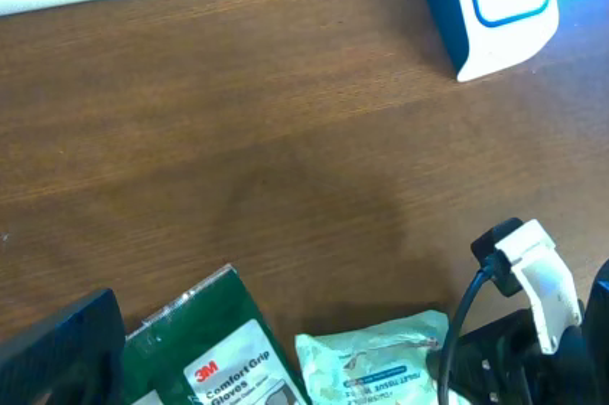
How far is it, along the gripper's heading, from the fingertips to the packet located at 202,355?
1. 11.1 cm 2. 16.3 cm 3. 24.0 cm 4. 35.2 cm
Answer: 2
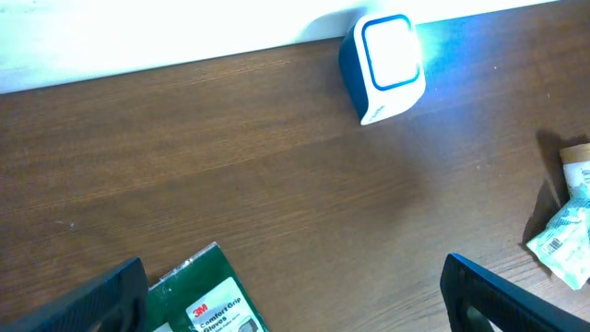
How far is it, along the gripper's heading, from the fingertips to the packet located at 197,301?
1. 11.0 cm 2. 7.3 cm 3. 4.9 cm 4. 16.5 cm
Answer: 4
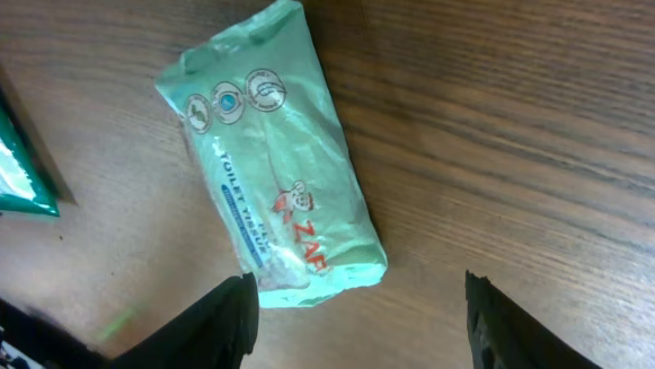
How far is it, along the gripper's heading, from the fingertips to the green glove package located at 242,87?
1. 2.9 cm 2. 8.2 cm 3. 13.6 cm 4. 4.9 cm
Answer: 4
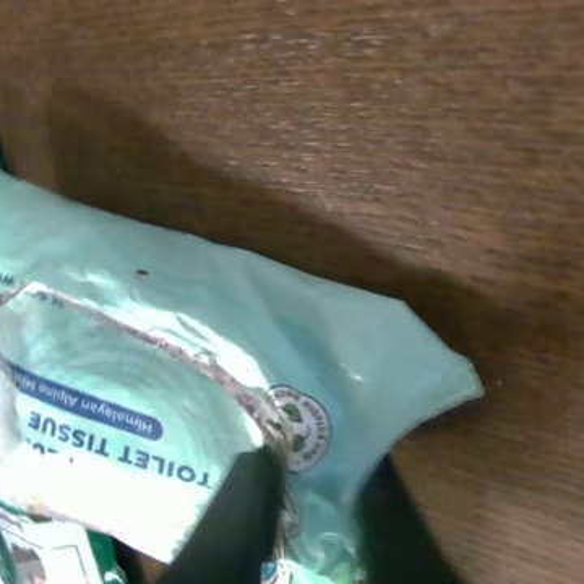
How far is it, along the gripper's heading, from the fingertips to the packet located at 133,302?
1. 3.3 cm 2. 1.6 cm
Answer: 2
